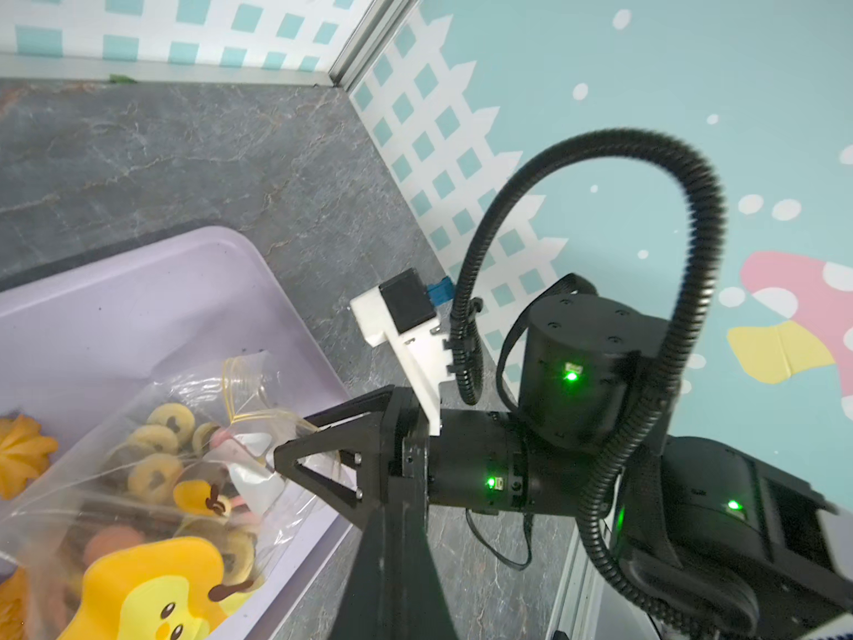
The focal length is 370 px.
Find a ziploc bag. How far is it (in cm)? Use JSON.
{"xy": [191, 443], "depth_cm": 25.6}
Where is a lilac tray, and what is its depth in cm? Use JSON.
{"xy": [51, 350], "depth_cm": 23.5}
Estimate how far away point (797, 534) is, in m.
0.170
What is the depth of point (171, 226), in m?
0.313
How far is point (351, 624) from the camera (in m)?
0.061
